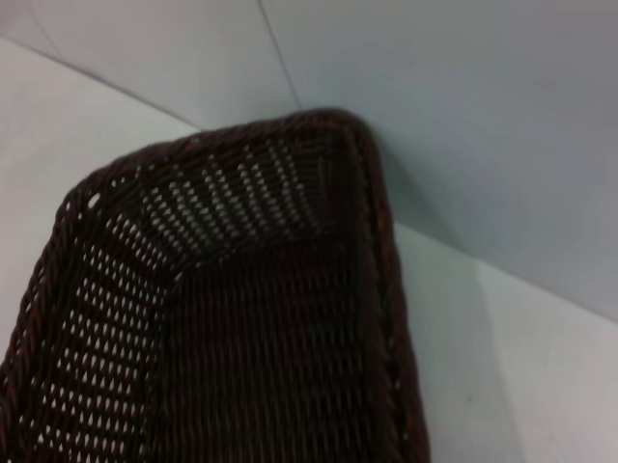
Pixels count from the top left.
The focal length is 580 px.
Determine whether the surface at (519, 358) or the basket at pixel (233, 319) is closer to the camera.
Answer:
The surface at (519, 358), by the look of it.
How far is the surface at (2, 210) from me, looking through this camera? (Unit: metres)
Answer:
I'd estimate 0.504 meters.
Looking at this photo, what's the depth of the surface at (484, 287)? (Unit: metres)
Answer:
Looks like 0.362 meters.
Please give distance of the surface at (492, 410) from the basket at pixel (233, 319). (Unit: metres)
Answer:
0.170 meters or so.
